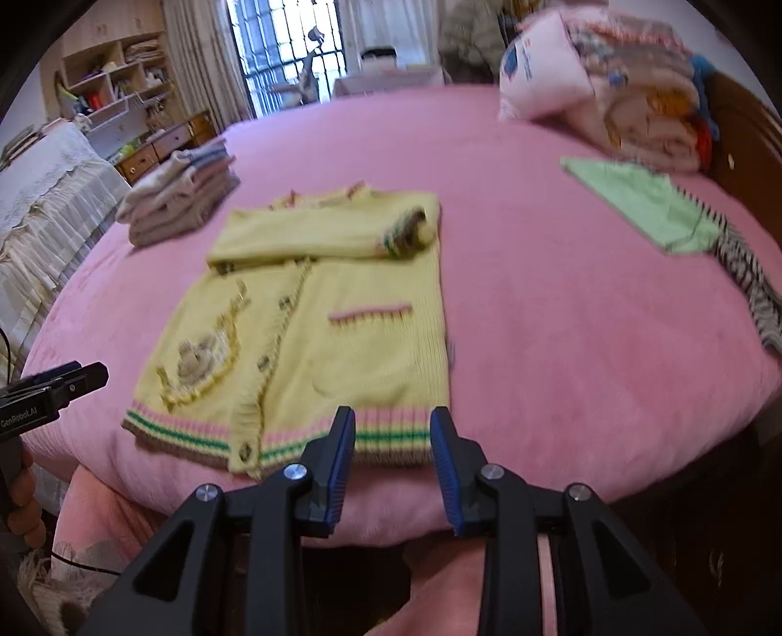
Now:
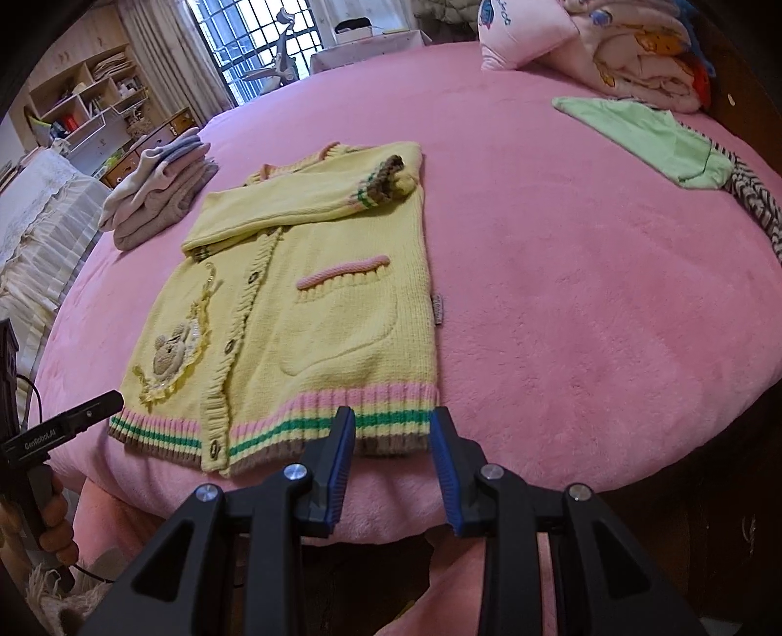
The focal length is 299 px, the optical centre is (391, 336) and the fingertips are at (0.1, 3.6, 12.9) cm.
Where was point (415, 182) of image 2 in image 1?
[433, 235]
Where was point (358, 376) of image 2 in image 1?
[387, 402]
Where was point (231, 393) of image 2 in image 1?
[266, 405]
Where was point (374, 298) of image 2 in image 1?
[400, 339]
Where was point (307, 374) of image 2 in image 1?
[340, 395]
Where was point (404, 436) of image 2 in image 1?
[424, 450]
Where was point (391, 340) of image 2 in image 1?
[415, 376]
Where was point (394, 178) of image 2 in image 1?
[417, 230]
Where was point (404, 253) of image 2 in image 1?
[425, 302]
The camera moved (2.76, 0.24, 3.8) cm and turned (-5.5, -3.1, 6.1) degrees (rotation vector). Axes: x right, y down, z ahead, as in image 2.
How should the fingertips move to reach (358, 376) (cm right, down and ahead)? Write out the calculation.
Same point in image 1: (387, 402)
Lens distortion: small
With the camera's turn undone = (387, 402) rotated by (5.5, 3.1, -6.1) degrees = (409, 372)
Shift in x = 409 - 358 = 51 px
Pixels from centre = 409 - 391 = 18 px
Depth = (focal length × move right - pixels from centre × move ahead) / shift = (299 × 2.76 - 18 × 3.8) / 51 = (825.24 - 68.4) / 51 = 756.84 / 51 = 14.8 cm
Right of the camera = (x - centre x) × depth / focal length = (358 - 391) × 14.8 / 299 = -1.6 cm
Down from the camera = (y - centre y) × depth / focal length = (376 - 336) × 14.8 / 299 = 2.0 cm
From the fingertips = (right, down, depth) - fingertips = (-1.6, 2.0, 14.8) - (0.1, 3.6, 12.9) = (-1.7, -1.6, 1.9) cm
Between the fingers? no
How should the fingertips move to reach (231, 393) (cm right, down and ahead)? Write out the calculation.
Same point in image 1: (266, 405)
Lens distortion: too large to triangulate
Depth ≈ 17.2 cm
Right of the camera ≈ -10.4 cm
Down from the camera ≈ 3.7 cm
From the fingertips = (right, down, depth) - fingertips = (-10.4, 3.7, 17.2) - (0.1, 3.6, 12.9) = (-10.5, 0.1, 4.3) cm
Between the fingers? no
